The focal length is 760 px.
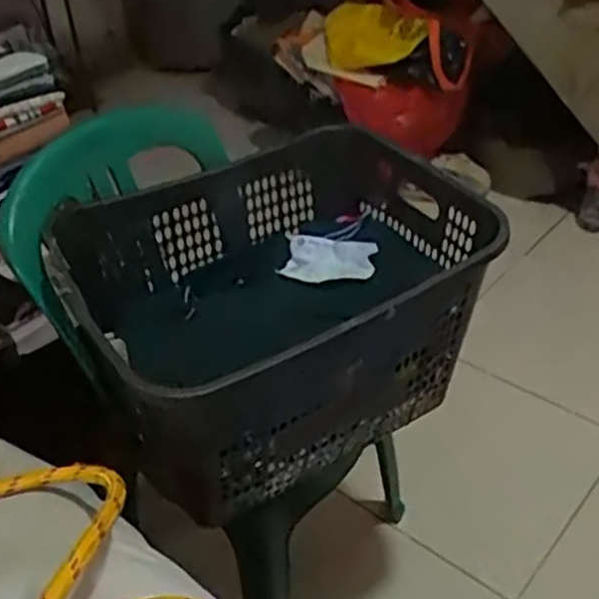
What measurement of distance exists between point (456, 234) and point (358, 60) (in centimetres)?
132.7

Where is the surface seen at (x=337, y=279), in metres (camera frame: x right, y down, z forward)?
(0.059, -0.032, 1.181)

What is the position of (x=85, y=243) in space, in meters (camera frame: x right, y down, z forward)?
(-0.305, -0.080, 1.066)

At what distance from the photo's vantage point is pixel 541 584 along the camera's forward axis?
1.392 m

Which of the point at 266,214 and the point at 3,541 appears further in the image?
the point at 266,214

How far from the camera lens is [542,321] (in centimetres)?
228.2

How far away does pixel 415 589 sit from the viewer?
1.393 meters

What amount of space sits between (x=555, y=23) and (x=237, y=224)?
123.1 centimetres

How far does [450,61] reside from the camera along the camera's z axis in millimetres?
2315

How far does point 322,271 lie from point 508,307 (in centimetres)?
121.0

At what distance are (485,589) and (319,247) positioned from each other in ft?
2.290

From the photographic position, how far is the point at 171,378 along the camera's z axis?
0.975 metres

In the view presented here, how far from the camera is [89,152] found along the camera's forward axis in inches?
45.13

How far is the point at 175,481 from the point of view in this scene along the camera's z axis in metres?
0.999

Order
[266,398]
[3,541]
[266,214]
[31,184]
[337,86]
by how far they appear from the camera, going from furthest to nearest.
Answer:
[337,86] > [266,214] > [31,184] > [266,398] > [3,541]

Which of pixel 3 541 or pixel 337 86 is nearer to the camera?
pixel 3 541

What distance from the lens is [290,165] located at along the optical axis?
1.276 meters

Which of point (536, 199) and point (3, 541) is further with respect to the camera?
point (536, 199)

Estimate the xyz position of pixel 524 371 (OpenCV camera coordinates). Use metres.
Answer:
(0.663, 0.212, 2.251)

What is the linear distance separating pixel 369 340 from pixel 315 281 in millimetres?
246

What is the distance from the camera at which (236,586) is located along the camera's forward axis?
1.497m

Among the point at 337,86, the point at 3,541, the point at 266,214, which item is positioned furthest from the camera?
the point at 337,86

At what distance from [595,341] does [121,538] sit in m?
1.971
